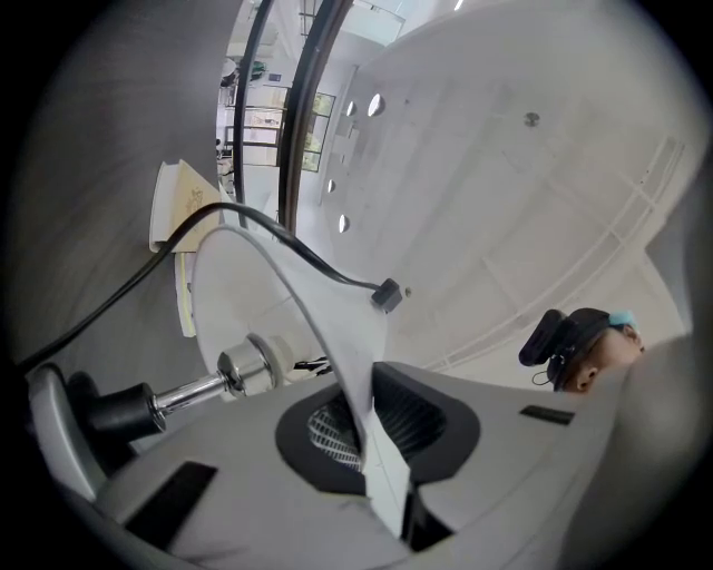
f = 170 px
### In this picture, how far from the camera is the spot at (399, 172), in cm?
approx. 371.9 cm

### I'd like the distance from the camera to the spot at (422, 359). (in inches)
approx. 132.4 in

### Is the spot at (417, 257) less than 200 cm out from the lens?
nope

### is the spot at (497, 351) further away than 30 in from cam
yep

